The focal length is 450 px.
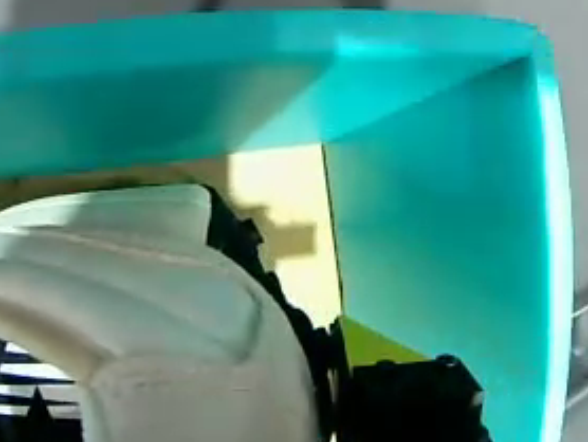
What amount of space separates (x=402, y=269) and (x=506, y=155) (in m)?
0.071

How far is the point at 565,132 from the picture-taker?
0.276 m

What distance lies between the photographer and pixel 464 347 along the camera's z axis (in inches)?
5.21

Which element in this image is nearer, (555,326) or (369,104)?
(555,326)

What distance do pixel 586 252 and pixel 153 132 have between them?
1.059 feet

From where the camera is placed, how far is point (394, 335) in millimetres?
177

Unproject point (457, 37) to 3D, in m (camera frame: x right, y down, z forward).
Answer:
(0.032, -0.036, 0.078)

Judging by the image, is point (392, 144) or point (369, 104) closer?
point (369, 104)

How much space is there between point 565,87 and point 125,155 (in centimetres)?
29.4

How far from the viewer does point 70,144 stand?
0.119 m

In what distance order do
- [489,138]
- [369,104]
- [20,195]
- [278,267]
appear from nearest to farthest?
[489,138]
[369,104]
[20,195]
[278,267]

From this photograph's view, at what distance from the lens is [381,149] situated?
0.524ft

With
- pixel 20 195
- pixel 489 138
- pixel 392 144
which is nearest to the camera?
pixel 489 138

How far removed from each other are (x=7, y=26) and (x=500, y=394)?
0.247 m

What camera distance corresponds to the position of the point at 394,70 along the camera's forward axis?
0.289 ft

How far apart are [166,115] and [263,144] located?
0.088 meters

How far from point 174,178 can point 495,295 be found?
14.1 cm

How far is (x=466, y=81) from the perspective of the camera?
0.108 meters

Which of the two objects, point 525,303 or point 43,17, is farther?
point 43,17

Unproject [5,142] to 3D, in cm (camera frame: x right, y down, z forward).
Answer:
(-7.8, -1.8, 10.1)

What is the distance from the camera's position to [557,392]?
0.100 m

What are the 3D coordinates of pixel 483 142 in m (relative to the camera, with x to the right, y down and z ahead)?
(0.049, -0.019, 0.108)

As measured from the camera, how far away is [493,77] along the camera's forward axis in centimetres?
9.7
